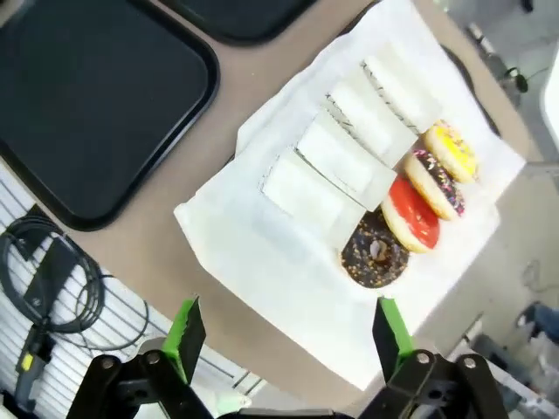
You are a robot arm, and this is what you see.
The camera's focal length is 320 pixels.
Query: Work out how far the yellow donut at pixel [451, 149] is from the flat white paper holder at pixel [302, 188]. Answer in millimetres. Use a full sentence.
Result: Between the yellow donut at pixel [451, 149] and the flat white paper holder at pixel [302, 188], the distance is 153 millimetres.
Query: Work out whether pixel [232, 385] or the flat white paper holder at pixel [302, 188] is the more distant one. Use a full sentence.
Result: Of pixel [232, 385] and the flat white paper holder at pixel [302, 188], the one farther from the camera is pixel [232, 385].
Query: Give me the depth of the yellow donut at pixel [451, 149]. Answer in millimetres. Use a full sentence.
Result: The yellow donut at pixel [451, 149] lies at roughly 275 millimetres from the camera.
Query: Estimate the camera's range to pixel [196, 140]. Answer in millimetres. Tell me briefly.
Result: The camera's distance to pixel [196, 140] comes out to 274 millimetres.
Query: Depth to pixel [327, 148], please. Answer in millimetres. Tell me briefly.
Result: Along the camera's viewing axis, pixel [327, 148] is 276 millimetres out.
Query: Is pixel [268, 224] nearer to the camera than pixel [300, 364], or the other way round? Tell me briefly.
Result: Depth-wise, of pixel [300, 364] and pixel [268, 224], the nearer is pixel [268, 224].
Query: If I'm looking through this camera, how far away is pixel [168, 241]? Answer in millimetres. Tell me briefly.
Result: The range from the camera to pixel [168, 241] is 292 millimetres.
